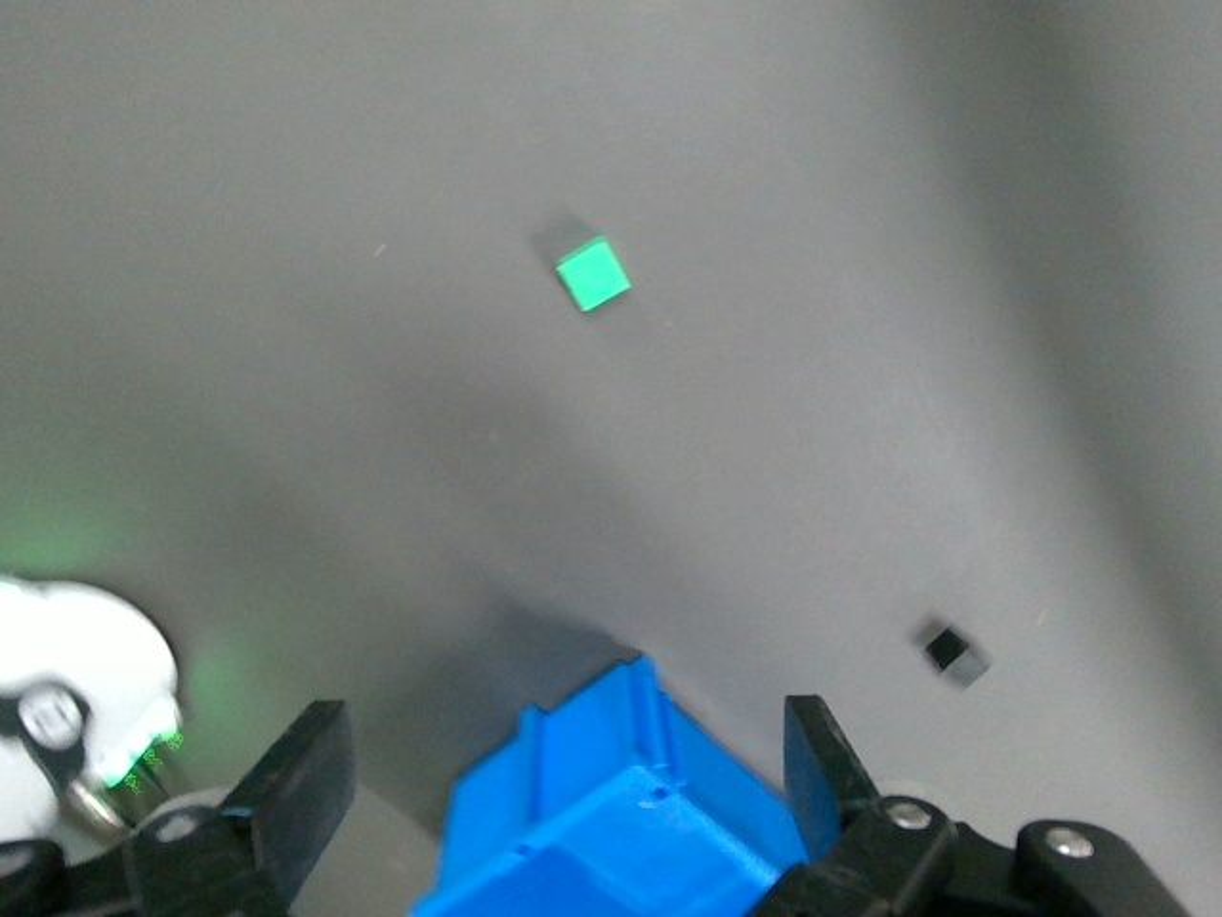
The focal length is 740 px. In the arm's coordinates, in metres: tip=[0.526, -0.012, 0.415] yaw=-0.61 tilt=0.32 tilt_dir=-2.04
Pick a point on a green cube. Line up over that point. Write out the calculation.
Green cube: pixel (592, 272)
Spot straight below the gripper: (574, 330)
Offset right in the picture ≈ 0.015 m
Offset up in the picture ≈ 0.047 m
Picture right, in the arm's axes = (cos(yaw), sin(yaw)) = (cos(-0.61), sin(-0.61)) = (0.820, -0.573)
Picture up, in the arm's axes = (-sin(yaw), cos(yaw)) = (0.573, 0.820)
Move = offset right · picture right + offset up · picture up = 0.015 · (0.820, -0.573) + 0.047 · (0.573, 0.820) = (0.039, 0.030) m
New position = tip + move = (0.526, -0.012) + (0.039, 0.030) = (0.565, 0.018) m
Length of the move = √(0.039² + 0.030²) = 0.049 m
Lined up before moving (within 0.02 m)? 0.049 ≥ 0.02, so no
